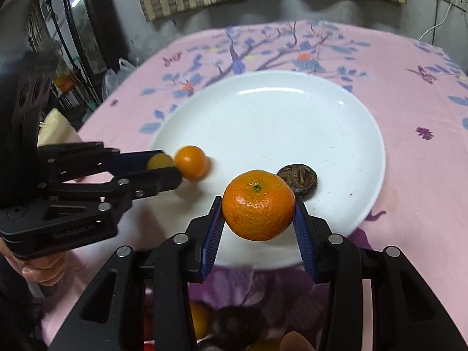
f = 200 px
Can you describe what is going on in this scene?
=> A black gripper holds an orange citrus fruit above a large white plate on a pink table covering with a floral and branch pattern. A dark round object and a small orange ball-shaped item are also at the plate, and a second black gripper reaches in from the left. More round, blurry items can be seen at the bottom edge.
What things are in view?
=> Two black grippers, an orange citrus fruit, a small orange ball-shaped item, a dark round object, a white plate, a patterned pink table covering, part of a hand and some blurry round items.
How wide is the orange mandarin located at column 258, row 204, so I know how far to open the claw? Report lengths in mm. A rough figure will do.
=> About 41 mm, judging by the image.
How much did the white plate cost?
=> Can't tell from the photo.
